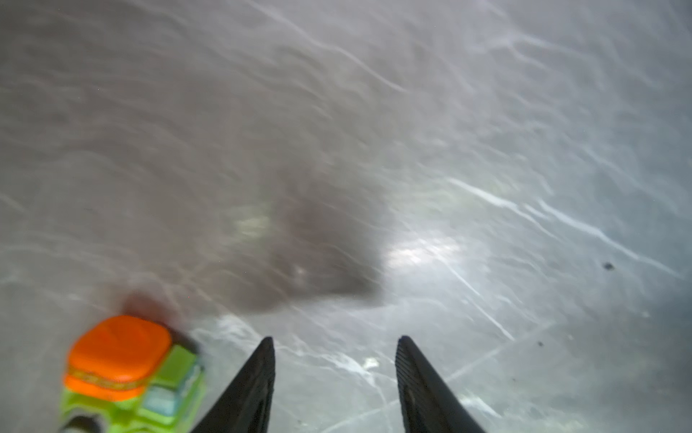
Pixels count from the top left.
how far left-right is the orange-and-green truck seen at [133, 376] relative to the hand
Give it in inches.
It's 3.1 in left.
